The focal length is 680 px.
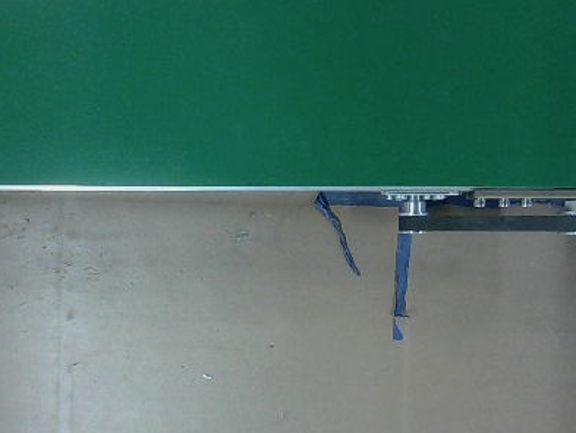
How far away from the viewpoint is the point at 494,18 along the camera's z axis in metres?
0.419

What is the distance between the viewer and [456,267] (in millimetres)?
486

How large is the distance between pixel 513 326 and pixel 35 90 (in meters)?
0.359

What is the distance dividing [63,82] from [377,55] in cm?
19.5

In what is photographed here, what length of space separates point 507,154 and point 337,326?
17.0 cm

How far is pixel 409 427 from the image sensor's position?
0.485 m

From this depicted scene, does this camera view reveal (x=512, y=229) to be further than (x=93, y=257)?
No

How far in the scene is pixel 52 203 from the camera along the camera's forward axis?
19.97 inches

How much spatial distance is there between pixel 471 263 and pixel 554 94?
131 mm

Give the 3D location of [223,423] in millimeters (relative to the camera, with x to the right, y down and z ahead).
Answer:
(-48, 152, 494)

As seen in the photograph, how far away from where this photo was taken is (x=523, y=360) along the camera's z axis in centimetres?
48.1

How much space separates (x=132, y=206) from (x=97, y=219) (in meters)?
0.028

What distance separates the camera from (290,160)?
42.4 cm

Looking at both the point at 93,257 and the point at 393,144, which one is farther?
the point at 93,257

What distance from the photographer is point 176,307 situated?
1.637 feet

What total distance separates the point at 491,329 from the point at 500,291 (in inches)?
1.11

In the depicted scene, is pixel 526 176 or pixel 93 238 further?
pixel 93 238

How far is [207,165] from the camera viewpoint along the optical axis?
428mm

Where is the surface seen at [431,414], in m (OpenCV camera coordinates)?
(0.104, 0.144, 0.484)

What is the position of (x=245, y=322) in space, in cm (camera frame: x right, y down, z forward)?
(-3.1, 7.7, 49.5)

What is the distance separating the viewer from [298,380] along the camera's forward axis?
49.1 centimetres
